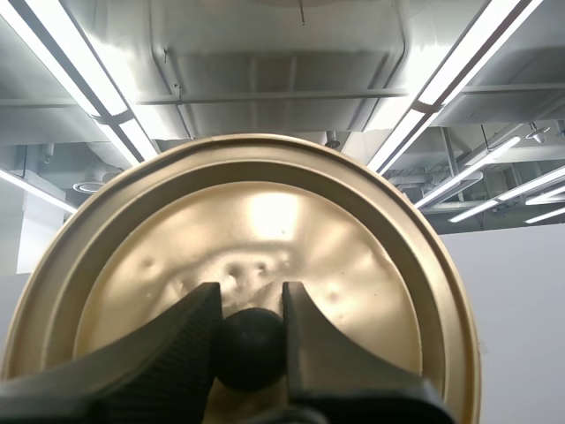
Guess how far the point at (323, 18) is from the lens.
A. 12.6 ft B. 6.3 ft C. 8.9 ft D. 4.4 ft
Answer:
D
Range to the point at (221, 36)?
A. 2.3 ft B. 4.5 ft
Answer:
B
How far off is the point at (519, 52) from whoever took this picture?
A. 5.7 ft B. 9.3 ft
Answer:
A
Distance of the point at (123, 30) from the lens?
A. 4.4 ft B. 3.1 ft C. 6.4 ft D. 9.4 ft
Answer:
A
